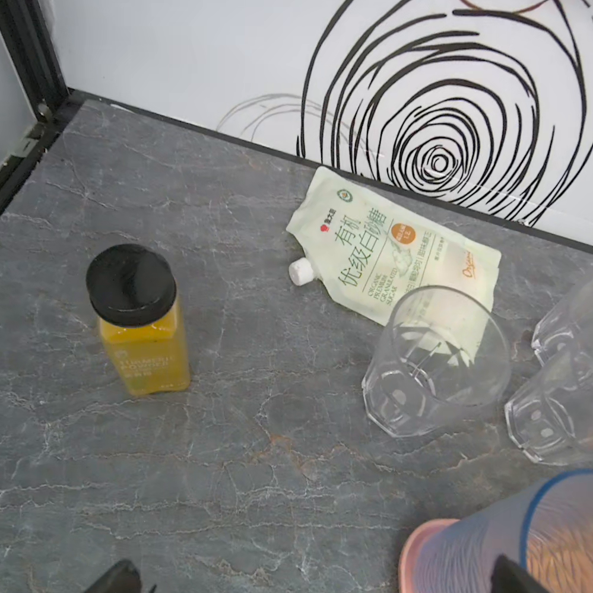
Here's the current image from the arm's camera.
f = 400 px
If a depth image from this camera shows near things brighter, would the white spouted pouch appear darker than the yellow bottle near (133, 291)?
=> Yes
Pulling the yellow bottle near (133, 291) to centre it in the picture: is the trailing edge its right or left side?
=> Left
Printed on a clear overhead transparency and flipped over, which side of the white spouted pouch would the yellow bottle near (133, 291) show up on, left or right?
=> Right
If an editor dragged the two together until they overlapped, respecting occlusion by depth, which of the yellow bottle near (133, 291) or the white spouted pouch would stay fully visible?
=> The yellow bottle
